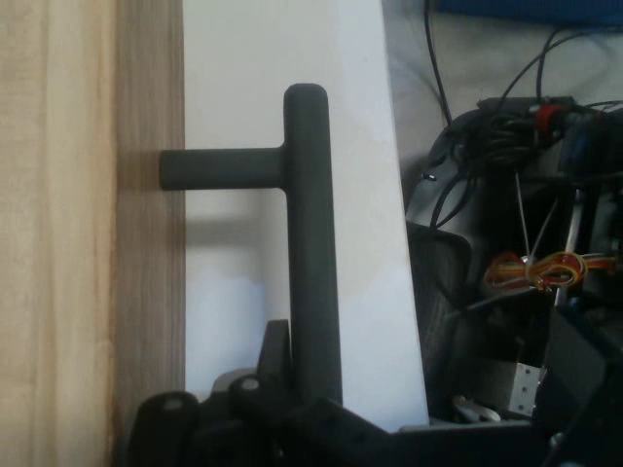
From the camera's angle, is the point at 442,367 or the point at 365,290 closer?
the point at 365,290

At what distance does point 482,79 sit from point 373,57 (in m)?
0.61

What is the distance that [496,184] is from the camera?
664mm

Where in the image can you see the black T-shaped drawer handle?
[311,243]

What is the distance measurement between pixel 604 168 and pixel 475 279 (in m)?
0.19

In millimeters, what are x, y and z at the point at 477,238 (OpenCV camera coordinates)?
(188, 7, 673)

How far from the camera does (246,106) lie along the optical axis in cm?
26.5

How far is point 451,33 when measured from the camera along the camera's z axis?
83.8 cm

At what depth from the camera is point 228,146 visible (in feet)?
0.86

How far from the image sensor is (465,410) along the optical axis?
0.57 meters

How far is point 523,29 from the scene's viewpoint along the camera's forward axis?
2.780 feet

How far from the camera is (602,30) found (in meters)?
0.87

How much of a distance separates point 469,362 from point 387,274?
0.40m

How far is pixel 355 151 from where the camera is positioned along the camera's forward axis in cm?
26.5

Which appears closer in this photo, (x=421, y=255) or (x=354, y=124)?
(x=354, y=124)

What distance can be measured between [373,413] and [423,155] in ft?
1.95

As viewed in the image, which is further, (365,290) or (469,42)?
(469,42)

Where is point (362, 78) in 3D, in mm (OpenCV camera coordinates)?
(23, -71, 271)
